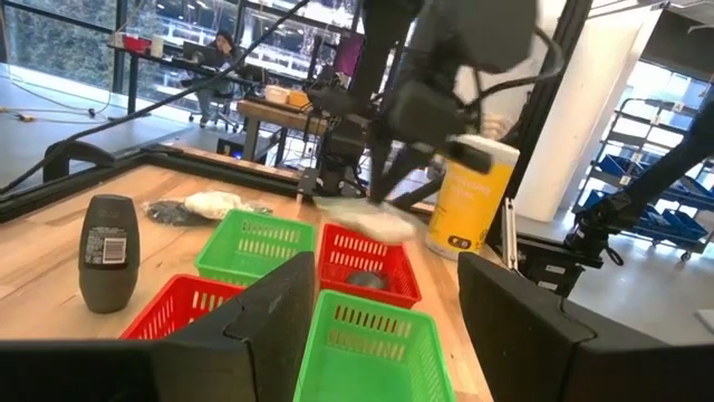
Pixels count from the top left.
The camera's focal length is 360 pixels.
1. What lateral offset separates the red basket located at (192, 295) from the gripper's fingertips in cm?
left by 15.6 cm
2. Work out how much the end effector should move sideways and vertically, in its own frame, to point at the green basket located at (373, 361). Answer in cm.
right by 0.3 cm / down by 21.0 cm
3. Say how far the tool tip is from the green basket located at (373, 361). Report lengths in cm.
about 27.9 cm
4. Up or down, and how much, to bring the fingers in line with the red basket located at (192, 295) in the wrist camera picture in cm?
down by 12.5 cm
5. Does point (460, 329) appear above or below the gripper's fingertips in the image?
below
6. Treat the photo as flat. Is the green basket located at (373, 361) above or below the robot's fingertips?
below
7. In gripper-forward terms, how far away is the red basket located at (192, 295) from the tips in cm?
about 17.0 cm
